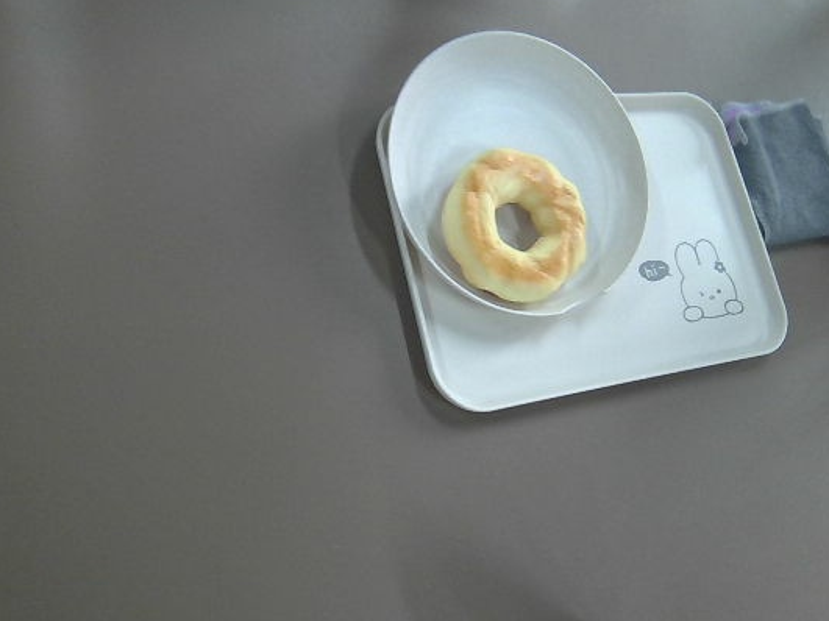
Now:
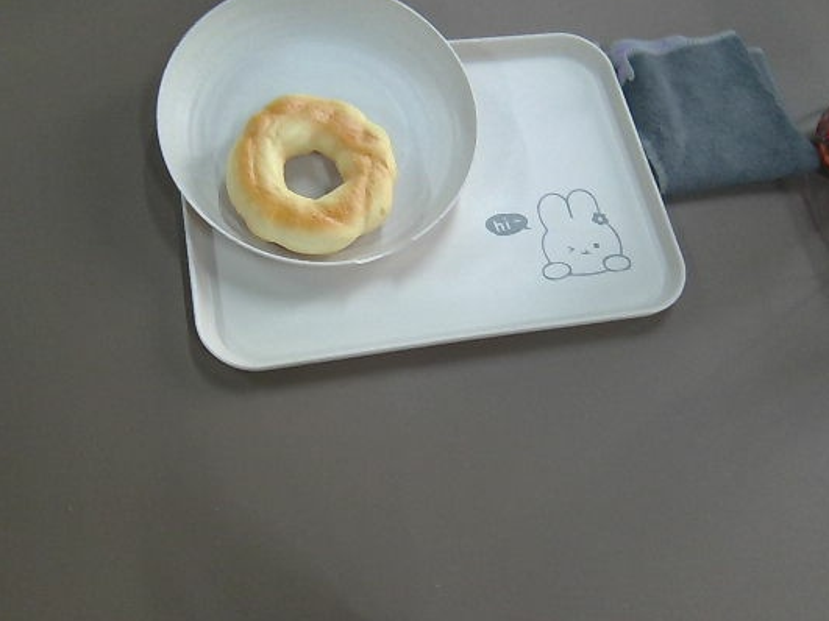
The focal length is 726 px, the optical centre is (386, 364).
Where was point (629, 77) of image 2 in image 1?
[743, 141]
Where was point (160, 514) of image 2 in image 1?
[417, 545]
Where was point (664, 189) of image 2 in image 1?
[768, 243]
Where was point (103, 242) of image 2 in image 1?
[329, 283]
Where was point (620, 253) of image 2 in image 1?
[735, 298]
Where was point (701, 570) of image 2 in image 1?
[801, 561]
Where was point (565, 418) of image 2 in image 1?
[707, 444]
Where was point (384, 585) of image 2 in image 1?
[595, 593]
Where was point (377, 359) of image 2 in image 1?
[568, 396]
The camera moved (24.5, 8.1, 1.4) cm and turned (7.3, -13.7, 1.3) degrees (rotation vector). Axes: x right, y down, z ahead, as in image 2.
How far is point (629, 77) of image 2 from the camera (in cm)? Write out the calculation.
Same point in image 1: (743, 141)
Lens distortion: small
Without the rotation = (743, 141) rotated by (-7.3, 13.7, -1.3) degrees = (969, 200)
Shift in x = 969 - 629 = 340 px
Pixels from centre = 969 - 386 = 583 px
Depth = (focal length * move right - pixels from centre * move ahead) / shift = (726 * 24.5 - 583 * 1.4) / 340 = (17787 - 816.2) / 340 = 16970.8 / 340 = 49.9 cm
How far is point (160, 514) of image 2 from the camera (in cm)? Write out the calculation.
Same point in image 1: (417, 545)
Lens distortion: small
Without the rotation = (417, 545) rotated by (-7.3, 13.7, -1.3) degrees = (607, 655)
Shift in x = 607 - 160 = 447 px
Pixels from centre = 607 - 386 = 221 px
Depth = (focal length * move right - pixels from centre * move ahead) / shift = (726 * 24.5 - 221 * 1.4) / 447 = (17787 - 309.4) / 447 = 17477.6 / 447 = 39.1 cm
